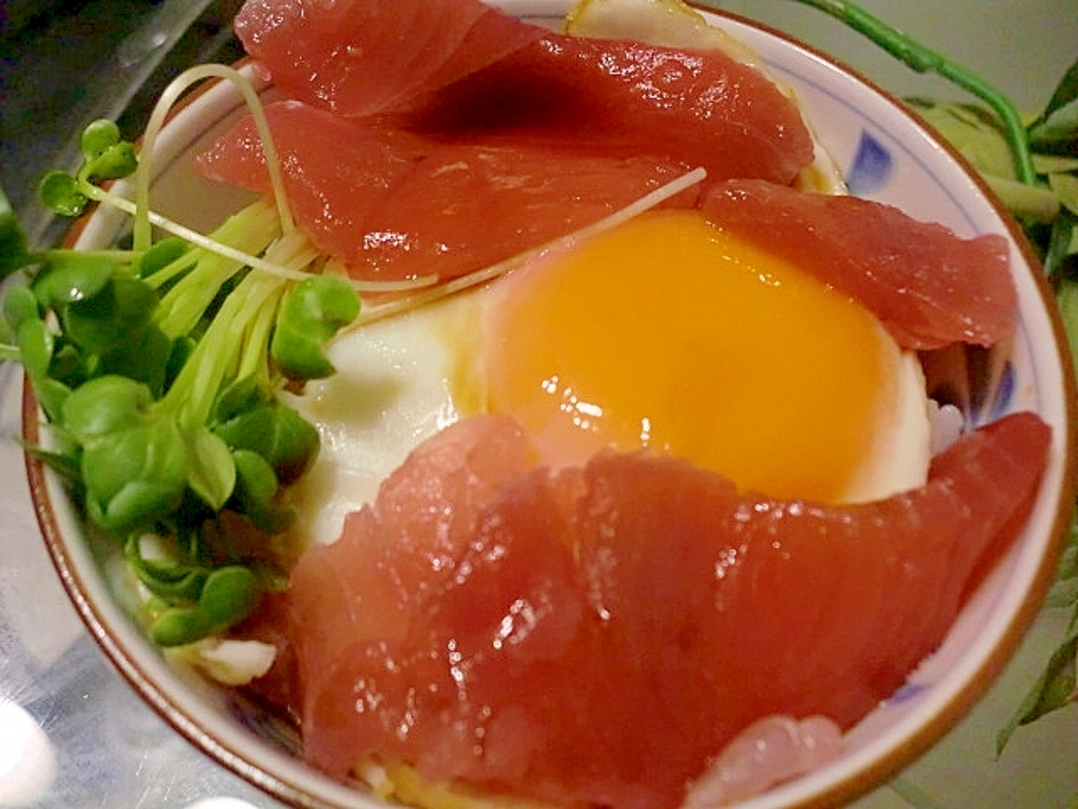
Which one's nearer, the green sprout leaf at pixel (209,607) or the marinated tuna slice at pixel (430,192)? the green sprout leaf
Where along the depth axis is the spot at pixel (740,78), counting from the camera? 19.9 cm
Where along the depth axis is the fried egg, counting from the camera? 18.3 cm
